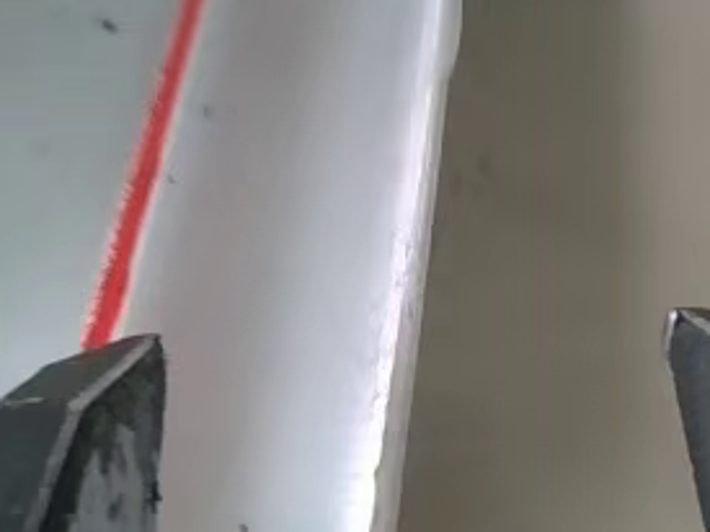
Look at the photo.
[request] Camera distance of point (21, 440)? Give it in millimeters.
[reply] About 69 mm.
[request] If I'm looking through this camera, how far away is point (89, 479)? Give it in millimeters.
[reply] About 68 mm.
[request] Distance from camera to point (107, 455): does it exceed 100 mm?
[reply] No.
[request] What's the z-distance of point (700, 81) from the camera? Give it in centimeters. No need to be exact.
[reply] About 15 cm.
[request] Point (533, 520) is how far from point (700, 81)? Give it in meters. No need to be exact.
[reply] About 0.08 m.
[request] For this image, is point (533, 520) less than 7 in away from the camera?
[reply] Yes.
